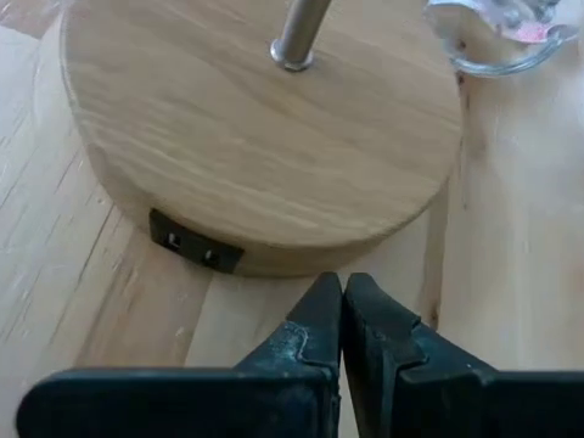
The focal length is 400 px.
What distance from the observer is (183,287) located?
5.10 inches

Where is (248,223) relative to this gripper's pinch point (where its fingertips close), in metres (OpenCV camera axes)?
(-0.026, -0.019, 0.002)

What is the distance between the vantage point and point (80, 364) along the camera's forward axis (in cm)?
11.4

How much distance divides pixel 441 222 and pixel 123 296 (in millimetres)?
127

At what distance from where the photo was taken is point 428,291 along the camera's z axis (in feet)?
0.504

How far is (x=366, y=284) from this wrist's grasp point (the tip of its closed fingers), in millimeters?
16

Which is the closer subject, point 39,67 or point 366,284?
point 366,284

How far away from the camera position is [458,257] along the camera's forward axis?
164 millimetres

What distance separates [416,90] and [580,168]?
0.419ft

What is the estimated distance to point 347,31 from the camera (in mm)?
147

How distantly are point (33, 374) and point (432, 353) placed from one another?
108 mm

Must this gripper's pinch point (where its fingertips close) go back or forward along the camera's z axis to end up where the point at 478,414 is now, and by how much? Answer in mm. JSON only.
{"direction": "back", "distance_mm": 73}

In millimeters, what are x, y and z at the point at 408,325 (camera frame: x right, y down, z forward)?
(21, 19, 71)

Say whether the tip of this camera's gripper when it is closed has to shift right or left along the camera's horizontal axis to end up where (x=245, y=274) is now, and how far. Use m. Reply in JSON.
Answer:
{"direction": "left", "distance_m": 0.030}

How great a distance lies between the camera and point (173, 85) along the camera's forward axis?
0.393 ft

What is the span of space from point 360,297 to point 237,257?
4.6 cm

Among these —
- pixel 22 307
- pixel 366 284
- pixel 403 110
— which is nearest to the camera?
pixel 366 284

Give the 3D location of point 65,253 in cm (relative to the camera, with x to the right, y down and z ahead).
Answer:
(-7.0, 1.1, 12.4)

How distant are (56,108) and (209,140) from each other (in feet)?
0.216

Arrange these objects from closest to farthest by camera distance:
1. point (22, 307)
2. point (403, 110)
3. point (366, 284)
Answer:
point (366, 284), point (22, 307), point (403, 110)

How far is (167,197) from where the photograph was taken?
107 millimetres

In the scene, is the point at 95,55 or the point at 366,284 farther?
the point at 95,55

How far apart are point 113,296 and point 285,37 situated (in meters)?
0.097

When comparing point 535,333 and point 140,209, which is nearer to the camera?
point 140,209

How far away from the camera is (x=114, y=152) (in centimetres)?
10.8

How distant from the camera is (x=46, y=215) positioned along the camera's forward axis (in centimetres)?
12.7

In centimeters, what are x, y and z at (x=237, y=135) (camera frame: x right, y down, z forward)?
(-1.6, -2.5, 11.9)
